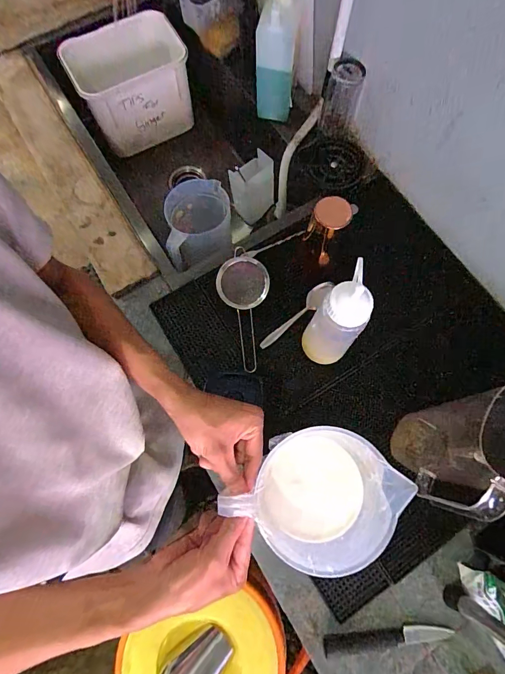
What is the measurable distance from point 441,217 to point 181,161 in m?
0.747

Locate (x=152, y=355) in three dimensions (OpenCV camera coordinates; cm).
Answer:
(-11.8, 2.2, 43.2)

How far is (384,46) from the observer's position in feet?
2.124

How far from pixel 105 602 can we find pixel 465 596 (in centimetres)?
48.4

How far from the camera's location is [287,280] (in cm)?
68.0

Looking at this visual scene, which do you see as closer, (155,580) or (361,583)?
(155,580)

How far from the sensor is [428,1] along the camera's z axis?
0.550 meters

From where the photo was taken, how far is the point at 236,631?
0.660 metres

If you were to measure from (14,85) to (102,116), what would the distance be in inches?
7.37

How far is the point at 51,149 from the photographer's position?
795 millimetres

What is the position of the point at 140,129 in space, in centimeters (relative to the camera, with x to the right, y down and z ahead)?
(-30.3, -56.5, 100.0)

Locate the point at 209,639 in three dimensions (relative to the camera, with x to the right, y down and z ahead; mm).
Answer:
(-77, 548, 661)

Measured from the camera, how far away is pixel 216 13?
84.0 centimetres

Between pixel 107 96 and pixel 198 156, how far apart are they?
26.3cm

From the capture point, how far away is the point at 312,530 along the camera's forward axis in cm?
46.4

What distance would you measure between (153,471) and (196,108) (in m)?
0.934

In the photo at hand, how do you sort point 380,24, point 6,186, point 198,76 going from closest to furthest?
point 6,186 < point 380,24 < point 198,76

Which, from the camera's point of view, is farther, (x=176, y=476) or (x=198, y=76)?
(x=198, y=76)

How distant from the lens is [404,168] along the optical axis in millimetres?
719

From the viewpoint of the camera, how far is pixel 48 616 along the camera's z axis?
0.369 meters

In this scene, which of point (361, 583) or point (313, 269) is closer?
point (361, 583)

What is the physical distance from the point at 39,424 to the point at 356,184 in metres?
0.696

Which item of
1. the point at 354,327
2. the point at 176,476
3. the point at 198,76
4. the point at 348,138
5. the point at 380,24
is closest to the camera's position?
the point at 354,327
